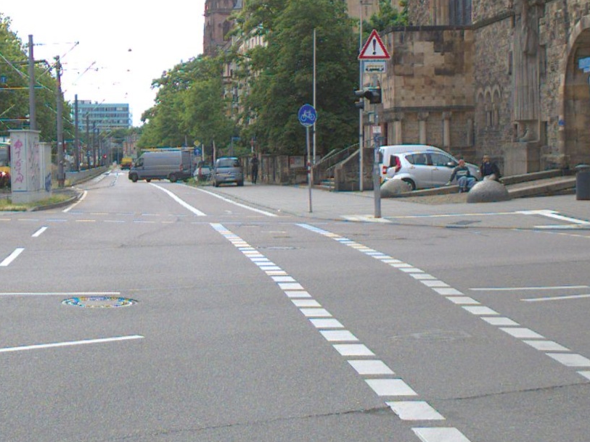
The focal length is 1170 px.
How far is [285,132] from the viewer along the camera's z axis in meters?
65.7

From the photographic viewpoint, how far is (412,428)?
6571 millimetres

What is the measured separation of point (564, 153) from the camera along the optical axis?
140 feet

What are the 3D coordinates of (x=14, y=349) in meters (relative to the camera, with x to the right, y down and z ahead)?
(-2.14, 0.94, 8.85)

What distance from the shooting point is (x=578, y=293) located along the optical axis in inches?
517

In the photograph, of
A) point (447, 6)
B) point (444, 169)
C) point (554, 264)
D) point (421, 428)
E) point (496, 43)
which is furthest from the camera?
point (447, 6)

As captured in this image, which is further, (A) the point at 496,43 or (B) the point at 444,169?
(A) the point at 496,43

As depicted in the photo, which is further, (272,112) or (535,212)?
(272,112)

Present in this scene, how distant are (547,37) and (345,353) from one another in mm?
36715

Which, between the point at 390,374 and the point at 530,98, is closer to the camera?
the point at 390,374

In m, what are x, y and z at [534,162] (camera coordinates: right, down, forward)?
(8.87, -2.10, 44.78)

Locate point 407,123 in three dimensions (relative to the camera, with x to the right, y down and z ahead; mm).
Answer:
(4975, -4159, 52807)

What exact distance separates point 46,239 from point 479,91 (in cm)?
3384

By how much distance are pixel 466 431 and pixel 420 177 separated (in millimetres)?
38167

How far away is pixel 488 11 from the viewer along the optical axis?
5040cm

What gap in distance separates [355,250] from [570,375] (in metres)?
10.5

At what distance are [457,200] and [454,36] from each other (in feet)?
56.7

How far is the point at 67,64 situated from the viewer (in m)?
69.2

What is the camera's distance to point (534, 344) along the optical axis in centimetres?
956

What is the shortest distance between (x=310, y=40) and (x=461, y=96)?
1498 centimetres

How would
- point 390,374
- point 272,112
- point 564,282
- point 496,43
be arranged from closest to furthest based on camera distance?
point 390,374 → point 564,282 → point 496,43 → point 272,112

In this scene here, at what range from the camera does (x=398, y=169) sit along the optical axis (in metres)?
44.5

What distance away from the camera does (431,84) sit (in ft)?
172
